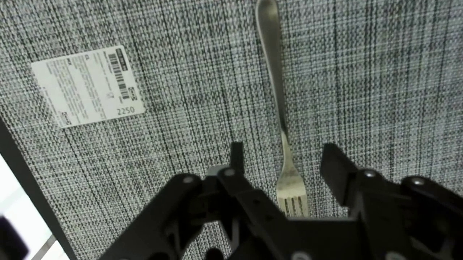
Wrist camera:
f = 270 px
From the camera, how far is the silver fork (inches)?
Roughly 6.6 inches.
Measure the width of the white label from the image. Measure in inches.
Roughly 2.4 inches.
depth of the white label
Measure in inches.
Roughly 6.6 inches.
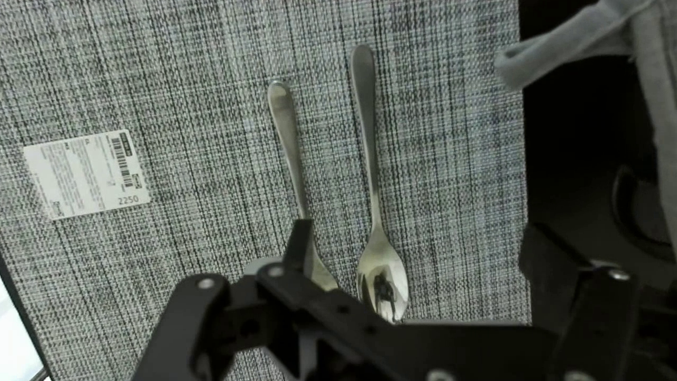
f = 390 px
From the camera, how far is the silver spoon (inches)?
Roughly 9.4 inches.
depth of the white label
Measure in inches.
Roughly 8.9 inches.
